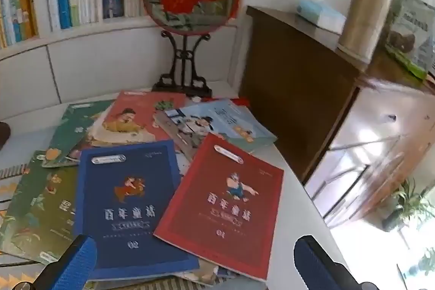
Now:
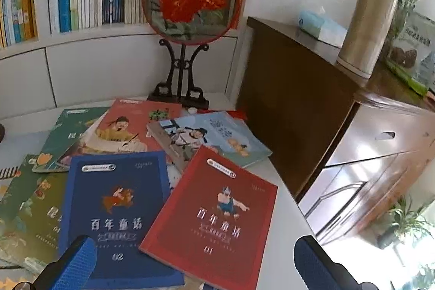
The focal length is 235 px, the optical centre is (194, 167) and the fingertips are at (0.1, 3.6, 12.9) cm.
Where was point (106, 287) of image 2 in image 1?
[123, 275]
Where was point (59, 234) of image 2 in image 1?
[74, 226]
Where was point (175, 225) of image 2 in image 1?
[187, 211]
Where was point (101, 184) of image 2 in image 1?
[112, 175]
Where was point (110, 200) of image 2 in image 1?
[122, 190]
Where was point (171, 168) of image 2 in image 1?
[180, 156]
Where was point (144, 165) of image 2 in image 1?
[153, 155]
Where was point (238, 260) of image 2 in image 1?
[249, 243]
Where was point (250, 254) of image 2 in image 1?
[261, 237]
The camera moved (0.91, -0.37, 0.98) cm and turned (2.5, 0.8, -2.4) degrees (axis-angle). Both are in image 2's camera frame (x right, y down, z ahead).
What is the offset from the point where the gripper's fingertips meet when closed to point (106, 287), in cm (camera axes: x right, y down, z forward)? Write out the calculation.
Match in image 1: (123, 275)
Lens distortion: too large to triangulate
Estimated depth ≈ 23.8 cm
Right of the camera ≈ -10.3 cm
Down from the camera ≈ 14.1 cm
From the fingertips = (right, down, depth) - fingertips = (-10.3, 14.1, 23.8) - (0.1, 3.6, 12.9) = (-10.4, 10.5, 10.9) cm
If I closed now, would that point be between the fingertips? no
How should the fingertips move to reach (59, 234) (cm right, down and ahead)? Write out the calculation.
Match in image 1: (74, 226)
Lens distortion: too large to triangulate
Estimated depth ≈ 26.8 cm
Right of the camera ≈ -18.0 cm
Down from the camera ≈ 8.9 cm
From the fingertips = (right, down, depth) - fingertips = (-18.0, 8.9, 26.8) - (0.1, 3.6, 12.9) = (-18.1, 5.3, 13.9) cm
If I closed now, would that point be between the fingertips? no
